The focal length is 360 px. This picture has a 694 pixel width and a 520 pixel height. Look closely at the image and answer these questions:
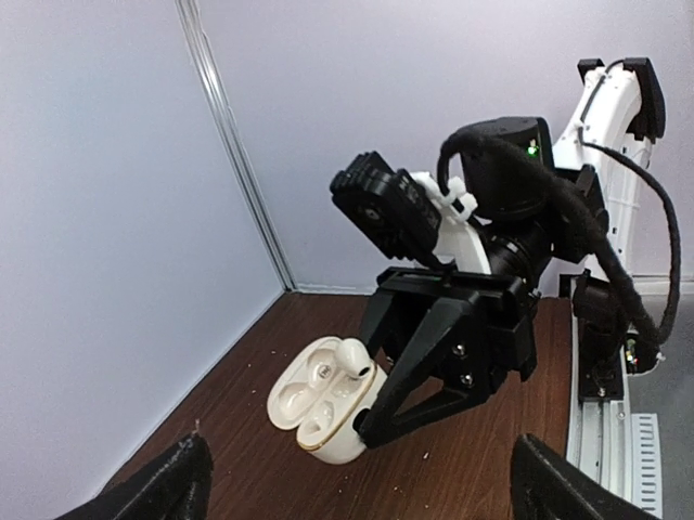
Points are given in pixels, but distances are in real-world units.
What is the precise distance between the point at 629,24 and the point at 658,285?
48.6 cm

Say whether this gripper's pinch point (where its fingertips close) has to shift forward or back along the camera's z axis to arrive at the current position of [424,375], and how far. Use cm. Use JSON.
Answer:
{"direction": "forward", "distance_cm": 7.2}

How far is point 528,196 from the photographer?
0.208 meters

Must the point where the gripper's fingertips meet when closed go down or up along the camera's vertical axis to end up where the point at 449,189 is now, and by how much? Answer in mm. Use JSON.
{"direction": "up", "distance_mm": 92}

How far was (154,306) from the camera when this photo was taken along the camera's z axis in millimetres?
671

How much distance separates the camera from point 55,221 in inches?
19.41

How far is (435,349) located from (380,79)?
0.612 meters

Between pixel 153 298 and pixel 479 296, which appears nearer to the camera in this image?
pixel 479 296

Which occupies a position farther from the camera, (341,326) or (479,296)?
(341,326)

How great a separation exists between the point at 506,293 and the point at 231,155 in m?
0.840

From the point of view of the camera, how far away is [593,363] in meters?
0.458

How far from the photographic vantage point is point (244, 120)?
31.78 inches

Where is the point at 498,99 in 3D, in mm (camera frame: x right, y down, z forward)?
(246, -299, 555)

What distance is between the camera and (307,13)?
1.977 feet

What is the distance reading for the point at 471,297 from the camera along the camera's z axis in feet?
0.567

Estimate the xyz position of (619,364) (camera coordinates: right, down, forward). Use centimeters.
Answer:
(39.3, 13.9, 43.7)

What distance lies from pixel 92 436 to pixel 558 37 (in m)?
1.081

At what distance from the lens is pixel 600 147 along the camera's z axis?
0.273 meters

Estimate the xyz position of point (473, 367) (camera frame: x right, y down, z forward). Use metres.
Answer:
(0.060, 0.050, 0.177)

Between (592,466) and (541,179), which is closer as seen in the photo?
(541,179)

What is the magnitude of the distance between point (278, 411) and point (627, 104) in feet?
1.401

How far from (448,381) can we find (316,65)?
68.7cm

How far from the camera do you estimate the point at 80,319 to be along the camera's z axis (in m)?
0.532

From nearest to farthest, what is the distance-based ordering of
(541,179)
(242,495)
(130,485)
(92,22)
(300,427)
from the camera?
(130,485) → (300,427) → (541,179) → (242,495) → (92,22)

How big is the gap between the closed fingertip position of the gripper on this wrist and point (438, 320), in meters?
0.092

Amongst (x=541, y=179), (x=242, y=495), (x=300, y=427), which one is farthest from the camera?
(x=242, y=495)

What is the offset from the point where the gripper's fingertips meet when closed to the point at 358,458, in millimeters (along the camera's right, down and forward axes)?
(2, 211, 375)
